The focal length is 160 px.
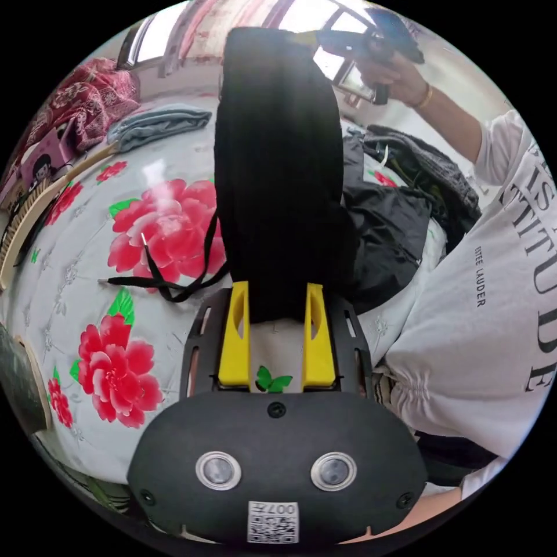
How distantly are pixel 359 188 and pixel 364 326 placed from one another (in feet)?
1.121

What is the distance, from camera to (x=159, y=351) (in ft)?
0.413

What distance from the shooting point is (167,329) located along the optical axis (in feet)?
0.450

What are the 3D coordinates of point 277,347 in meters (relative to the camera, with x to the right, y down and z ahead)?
(-0.003, 0.067, 0.158)

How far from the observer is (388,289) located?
21.8 cm

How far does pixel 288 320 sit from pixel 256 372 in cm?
6.3

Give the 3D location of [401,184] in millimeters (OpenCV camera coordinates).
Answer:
(593, -477, 575)

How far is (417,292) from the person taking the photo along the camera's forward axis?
0.876ft

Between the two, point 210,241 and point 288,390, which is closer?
point 288,390

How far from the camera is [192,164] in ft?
0.767

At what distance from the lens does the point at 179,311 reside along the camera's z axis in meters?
0.148

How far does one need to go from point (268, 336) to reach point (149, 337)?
0.411 feet

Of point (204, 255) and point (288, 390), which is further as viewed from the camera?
point (204, 255)

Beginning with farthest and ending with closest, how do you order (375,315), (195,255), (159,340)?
(375,315) → (195,255) → (159,340)

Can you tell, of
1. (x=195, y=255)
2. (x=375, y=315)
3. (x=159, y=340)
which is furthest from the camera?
(x=375, y=315)

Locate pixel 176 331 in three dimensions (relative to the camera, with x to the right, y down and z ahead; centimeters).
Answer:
(-10.4, 4.9, 13.9)

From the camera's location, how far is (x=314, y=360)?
6.8 centimetres

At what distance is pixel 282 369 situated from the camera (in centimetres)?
15.0

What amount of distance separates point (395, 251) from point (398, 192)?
38.5 cm

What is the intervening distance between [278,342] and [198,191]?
0.242 m

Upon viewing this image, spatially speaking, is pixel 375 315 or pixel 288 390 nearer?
pixel 288 390

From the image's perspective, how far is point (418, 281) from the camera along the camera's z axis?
282 millimetres

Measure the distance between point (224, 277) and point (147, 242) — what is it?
11.5 cm
